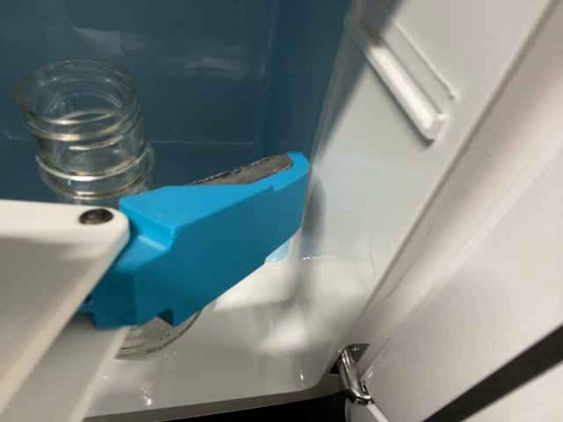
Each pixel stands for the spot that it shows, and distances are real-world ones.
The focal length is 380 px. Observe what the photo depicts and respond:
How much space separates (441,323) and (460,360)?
0.012 m

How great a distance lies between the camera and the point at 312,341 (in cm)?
20.4

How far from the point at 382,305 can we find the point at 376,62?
0.282ft

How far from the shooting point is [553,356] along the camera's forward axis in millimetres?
93

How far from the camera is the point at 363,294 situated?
0.143 m

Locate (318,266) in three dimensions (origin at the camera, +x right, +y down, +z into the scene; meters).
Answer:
(0.021, 0.028, 0.194)

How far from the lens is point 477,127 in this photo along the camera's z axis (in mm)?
85

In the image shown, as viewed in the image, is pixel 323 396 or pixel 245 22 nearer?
pixel 323 396

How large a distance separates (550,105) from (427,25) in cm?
3.8

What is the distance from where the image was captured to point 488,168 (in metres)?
0.093

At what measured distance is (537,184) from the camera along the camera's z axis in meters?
0.085

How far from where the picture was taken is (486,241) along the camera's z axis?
0.100m

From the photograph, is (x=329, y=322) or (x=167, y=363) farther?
(x=167, y=363)

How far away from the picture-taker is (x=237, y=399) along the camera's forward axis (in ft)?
0.652

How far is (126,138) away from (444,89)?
0.094 m

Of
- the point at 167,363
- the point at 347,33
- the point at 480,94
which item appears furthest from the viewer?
the point at 167,363

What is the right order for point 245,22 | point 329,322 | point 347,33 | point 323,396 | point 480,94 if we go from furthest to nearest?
point 245,22
point 323,396
point 329,322
point 347,33
point 480,94

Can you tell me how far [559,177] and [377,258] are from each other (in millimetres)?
59

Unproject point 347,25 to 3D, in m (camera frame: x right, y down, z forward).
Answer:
(0.026, -0.070, 0.145)

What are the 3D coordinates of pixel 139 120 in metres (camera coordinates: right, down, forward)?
(-0.046, -0.030, 0.127)

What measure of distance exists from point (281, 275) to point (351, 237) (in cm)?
10.4

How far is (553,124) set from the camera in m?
0.079

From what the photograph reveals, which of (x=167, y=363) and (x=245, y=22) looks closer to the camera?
(x=167, y=363)
